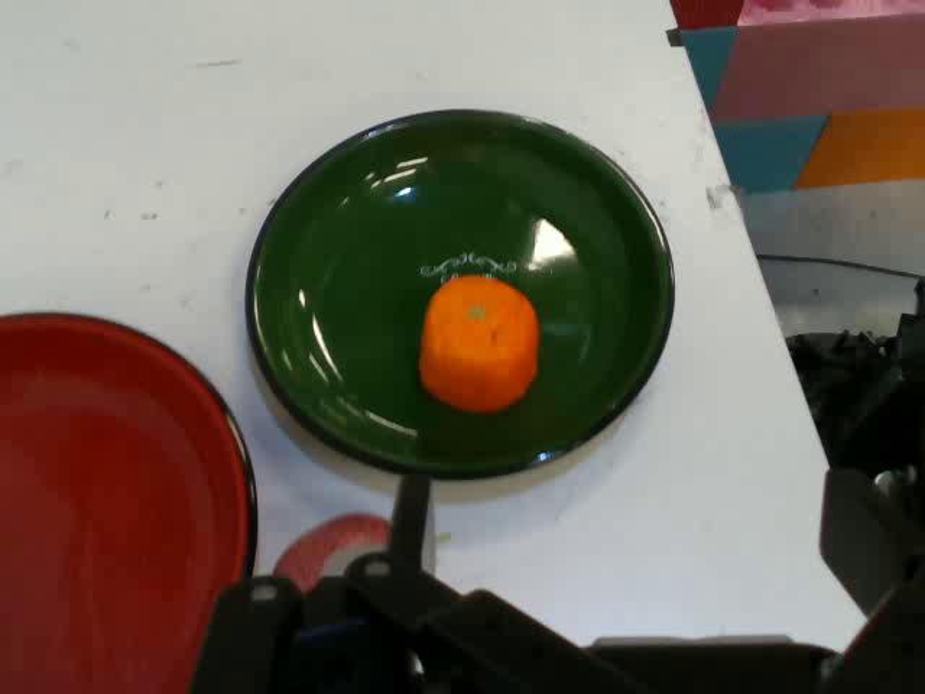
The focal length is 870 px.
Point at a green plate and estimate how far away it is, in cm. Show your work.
Location: (333, 288)
Edges: (247, 294), (672, 294)
Apparent size = 672 − 247 = 425 px
True size ≈ 21.9 cm
Distance = focal length × true size / apparent size = 870 × 21.9 / 425 = 44.8 cm
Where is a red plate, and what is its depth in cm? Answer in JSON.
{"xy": [103, 492], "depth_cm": 43.5}
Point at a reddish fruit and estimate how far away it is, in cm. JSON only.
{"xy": [330, 545], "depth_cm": 37.2}
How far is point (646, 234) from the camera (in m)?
0.468
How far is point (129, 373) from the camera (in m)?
0.447
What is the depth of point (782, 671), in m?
0.104
